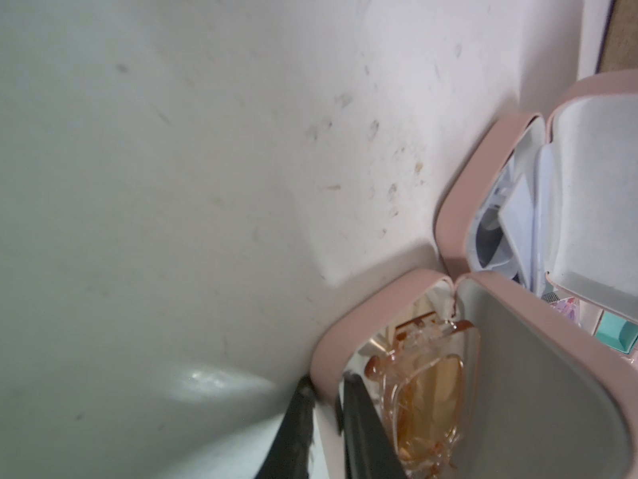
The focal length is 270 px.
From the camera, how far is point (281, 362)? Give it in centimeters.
8.1cm.
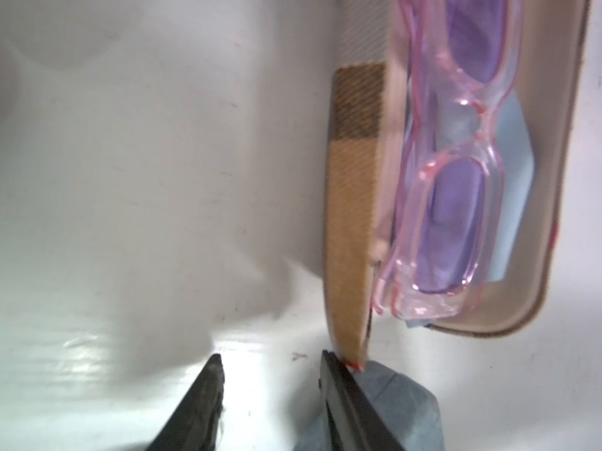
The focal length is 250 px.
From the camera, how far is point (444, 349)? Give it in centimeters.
17.1cm.
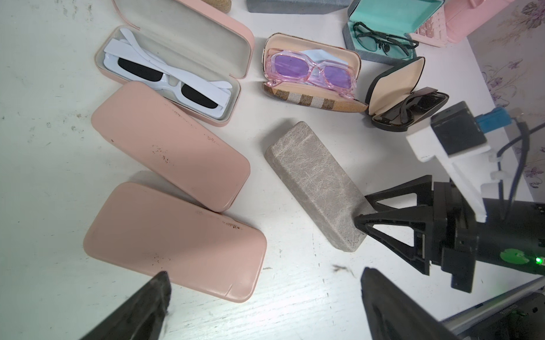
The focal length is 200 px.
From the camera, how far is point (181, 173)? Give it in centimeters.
21.1cm.
